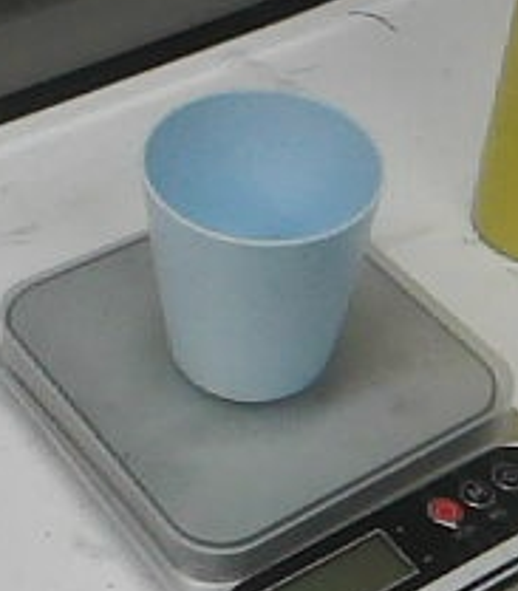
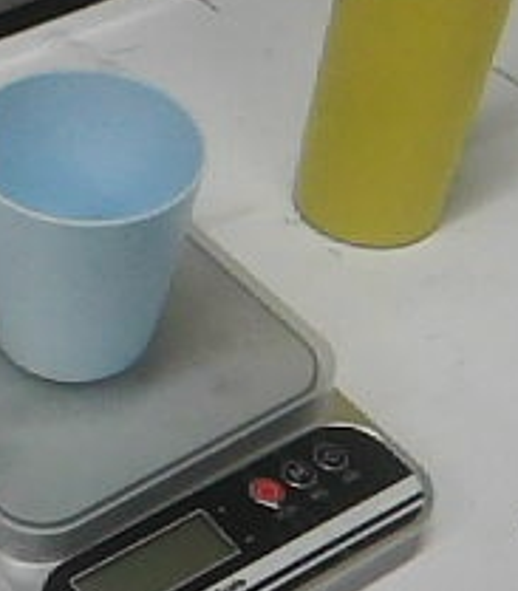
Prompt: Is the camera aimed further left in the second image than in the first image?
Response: No

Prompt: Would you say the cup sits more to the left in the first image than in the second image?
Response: No

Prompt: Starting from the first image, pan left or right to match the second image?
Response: Right

